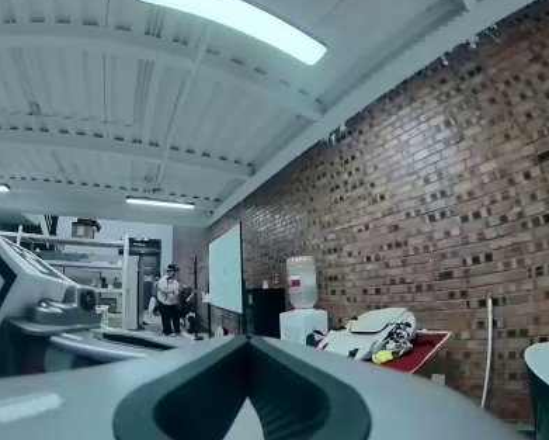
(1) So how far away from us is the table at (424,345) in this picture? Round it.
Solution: It's 80cm away.
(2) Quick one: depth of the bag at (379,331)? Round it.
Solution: Maybe 89cm.
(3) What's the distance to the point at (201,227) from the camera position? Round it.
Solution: About 459cm.
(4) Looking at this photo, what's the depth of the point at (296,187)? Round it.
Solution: It's roughly 232cm from the lens.
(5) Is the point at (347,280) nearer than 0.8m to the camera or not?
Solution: nope
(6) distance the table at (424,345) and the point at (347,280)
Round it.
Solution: Approximately 88cm.
